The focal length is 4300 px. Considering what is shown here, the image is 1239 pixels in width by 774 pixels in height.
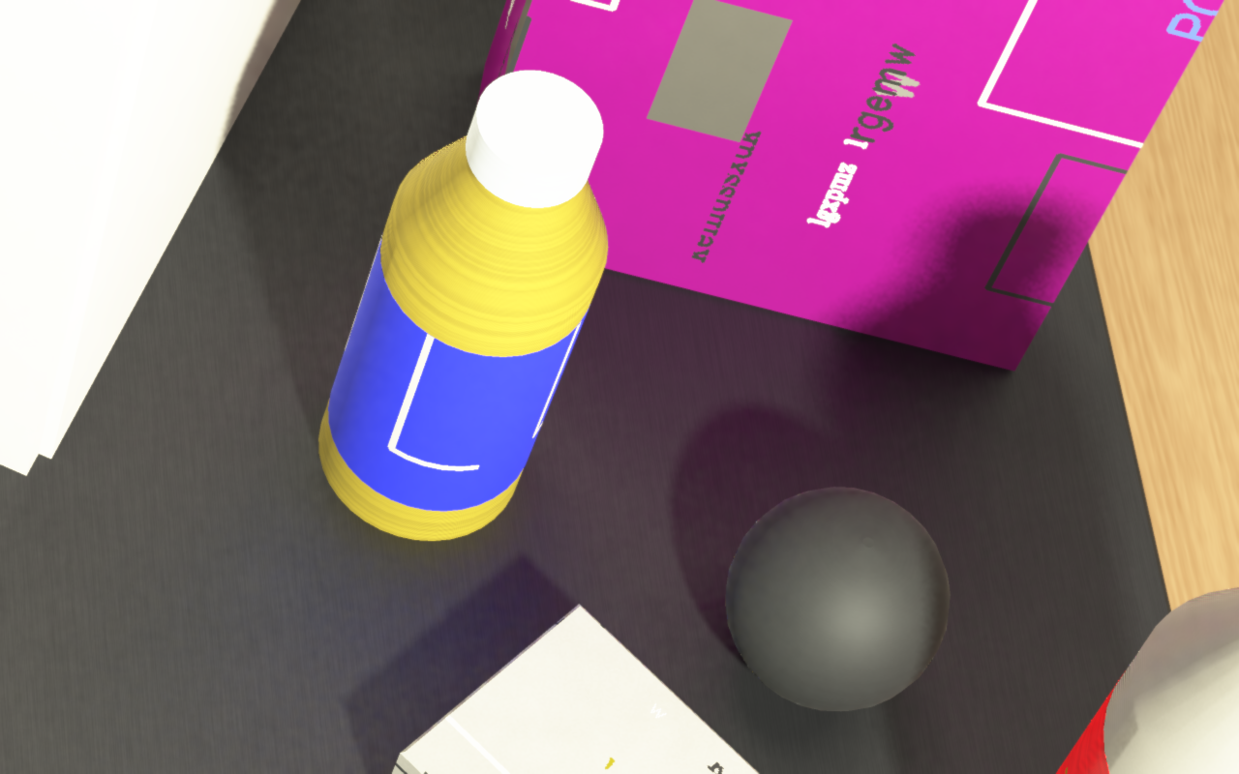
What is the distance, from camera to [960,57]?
3.508 ft

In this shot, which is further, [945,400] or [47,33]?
[945,400]

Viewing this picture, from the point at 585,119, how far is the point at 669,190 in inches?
5.15

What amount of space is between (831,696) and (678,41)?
0.553 ft

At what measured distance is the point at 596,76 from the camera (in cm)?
109.5

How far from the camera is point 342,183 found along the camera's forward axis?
1157 millimetres

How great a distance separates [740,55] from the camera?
108.0 cm

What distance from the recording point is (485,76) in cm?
117.5

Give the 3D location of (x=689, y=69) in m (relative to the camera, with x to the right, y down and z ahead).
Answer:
(0.018, -0.080, 1.087)

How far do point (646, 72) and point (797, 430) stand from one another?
0.115 metres

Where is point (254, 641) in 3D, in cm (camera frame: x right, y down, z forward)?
(-9.1, 6.4, 107.5)

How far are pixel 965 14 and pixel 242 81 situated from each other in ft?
0.667

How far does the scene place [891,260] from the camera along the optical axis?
1.141 metres

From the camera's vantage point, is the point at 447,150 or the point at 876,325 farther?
the point at 876,325

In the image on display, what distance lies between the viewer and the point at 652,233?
3.758ft

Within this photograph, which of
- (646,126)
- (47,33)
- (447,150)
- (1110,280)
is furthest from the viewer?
(1110,280)

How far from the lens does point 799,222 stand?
1.133 m

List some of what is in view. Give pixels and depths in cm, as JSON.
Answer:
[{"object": "bottle", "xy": [469, 314], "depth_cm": 101.8}]
